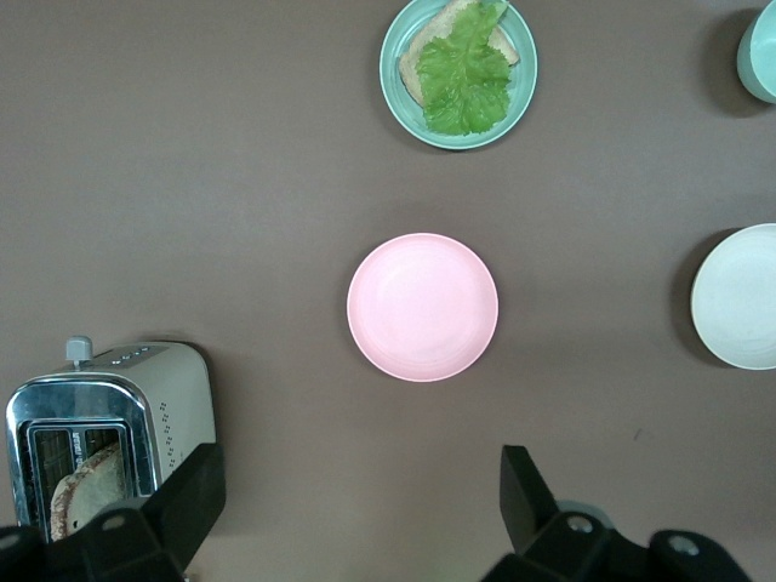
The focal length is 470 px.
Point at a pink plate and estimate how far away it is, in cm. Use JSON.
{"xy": [421, 307], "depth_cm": 64.8}
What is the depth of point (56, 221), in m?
0.629
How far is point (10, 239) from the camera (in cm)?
63.2
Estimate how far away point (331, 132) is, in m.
0.619
